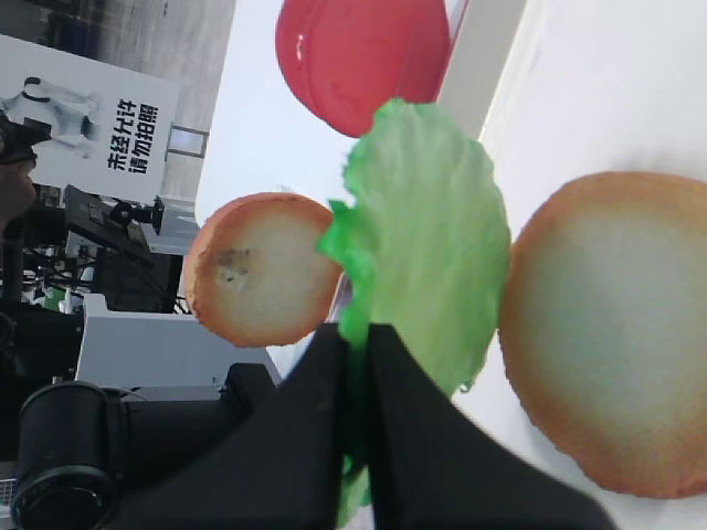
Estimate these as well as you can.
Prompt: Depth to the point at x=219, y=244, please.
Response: around 28.8cm

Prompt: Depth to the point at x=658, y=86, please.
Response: around 18.4cm

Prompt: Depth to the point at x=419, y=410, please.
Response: around 8.2cm

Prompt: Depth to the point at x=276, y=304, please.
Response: around 31.3cm

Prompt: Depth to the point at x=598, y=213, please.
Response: around 17.7cm

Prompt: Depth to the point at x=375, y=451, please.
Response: around 9.5cm

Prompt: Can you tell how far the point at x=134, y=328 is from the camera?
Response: around 88.1cm

